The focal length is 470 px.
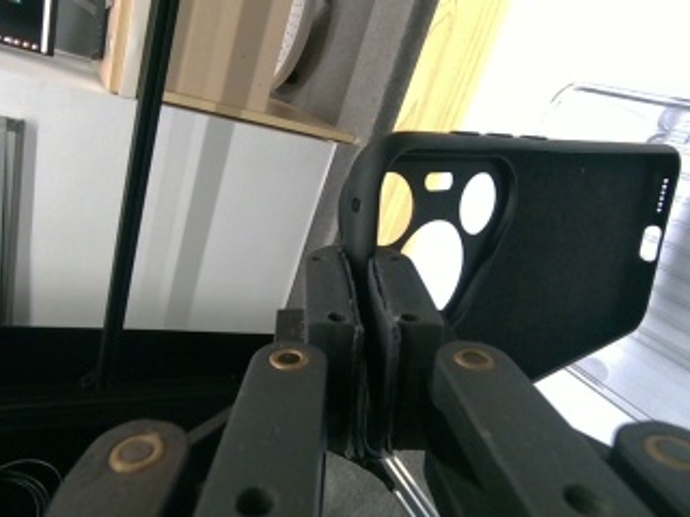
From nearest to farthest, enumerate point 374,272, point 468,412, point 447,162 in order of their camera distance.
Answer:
1. point 468,412
2. point 374,272
3. point 447,162

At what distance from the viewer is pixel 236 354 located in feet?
4.36

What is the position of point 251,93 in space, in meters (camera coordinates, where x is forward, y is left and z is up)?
(1.285, 0.263, 0.460)

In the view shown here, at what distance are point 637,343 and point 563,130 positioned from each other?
4.74 inches

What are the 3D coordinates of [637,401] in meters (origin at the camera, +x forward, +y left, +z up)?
(0.233, -0.139, -0.068)

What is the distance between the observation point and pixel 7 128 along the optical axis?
98.6cm

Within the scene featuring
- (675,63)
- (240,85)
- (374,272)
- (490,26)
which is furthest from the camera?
(240,85)

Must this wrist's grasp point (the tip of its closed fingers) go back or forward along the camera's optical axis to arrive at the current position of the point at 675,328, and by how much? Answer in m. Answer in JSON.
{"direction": "forward", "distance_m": 0.108}

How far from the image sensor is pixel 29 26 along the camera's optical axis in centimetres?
124.8

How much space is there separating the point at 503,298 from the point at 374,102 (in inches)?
54.37

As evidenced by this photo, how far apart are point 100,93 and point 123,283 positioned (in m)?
0.46

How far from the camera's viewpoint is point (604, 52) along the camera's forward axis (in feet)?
0.84

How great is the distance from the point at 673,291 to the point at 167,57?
882mm

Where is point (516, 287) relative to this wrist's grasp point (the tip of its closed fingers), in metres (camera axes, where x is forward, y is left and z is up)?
(0.045, -0.056, -0.002)

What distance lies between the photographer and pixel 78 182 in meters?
1.12

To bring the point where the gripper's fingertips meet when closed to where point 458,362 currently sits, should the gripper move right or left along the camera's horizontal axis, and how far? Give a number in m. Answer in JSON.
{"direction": "right", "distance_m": 0.017}

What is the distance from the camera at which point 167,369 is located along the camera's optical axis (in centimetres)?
121.9

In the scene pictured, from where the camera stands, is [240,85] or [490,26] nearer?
[490,26]

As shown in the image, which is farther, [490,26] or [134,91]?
[134,91]

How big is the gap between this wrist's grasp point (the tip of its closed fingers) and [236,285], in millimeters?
1435

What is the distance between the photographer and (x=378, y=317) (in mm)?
86

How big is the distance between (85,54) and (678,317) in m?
1.94

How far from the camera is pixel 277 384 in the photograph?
0.07 meters

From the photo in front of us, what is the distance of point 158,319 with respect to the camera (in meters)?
1.41

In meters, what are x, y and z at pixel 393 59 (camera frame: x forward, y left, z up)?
(1.380, -0.139, 0.584)

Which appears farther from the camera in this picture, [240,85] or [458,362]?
[240,85]

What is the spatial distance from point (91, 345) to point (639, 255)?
118.1cm
